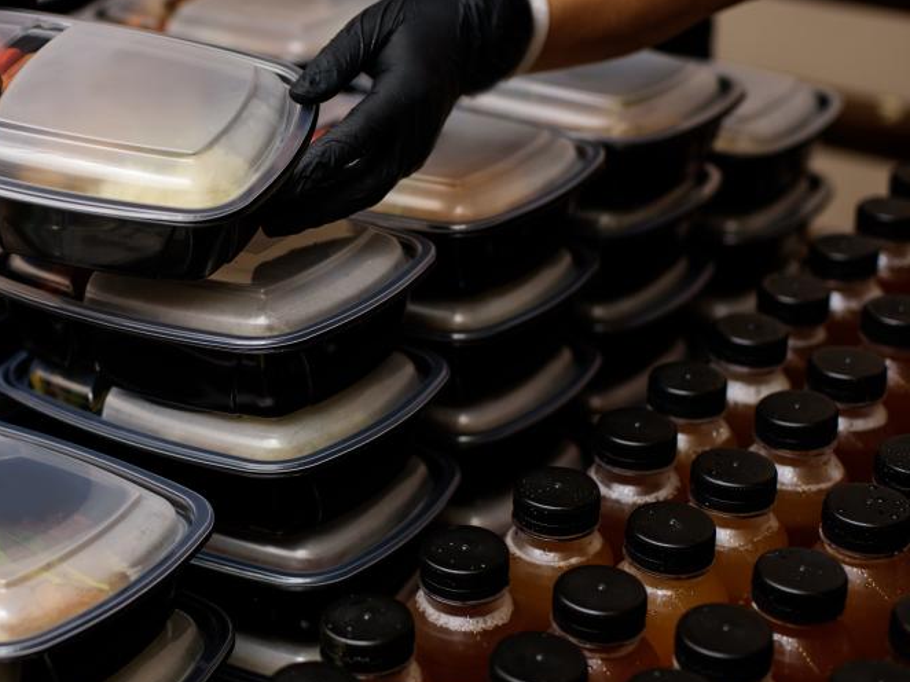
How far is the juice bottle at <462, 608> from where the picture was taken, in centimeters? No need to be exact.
Roughly 93 centimeters.

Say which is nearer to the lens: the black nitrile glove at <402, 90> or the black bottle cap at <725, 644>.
The black bottle cap.

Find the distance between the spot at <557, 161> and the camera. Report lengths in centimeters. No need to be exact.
Around 114 centimeters.

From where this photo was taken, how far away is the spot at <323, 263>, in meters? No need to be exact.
1.02 meters.

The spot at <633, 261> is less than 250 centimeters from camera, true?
Yes

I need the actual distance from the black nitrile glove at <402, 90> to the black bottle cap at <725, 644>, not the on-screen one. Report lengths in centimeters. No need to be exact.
Just about 31 centimeters.

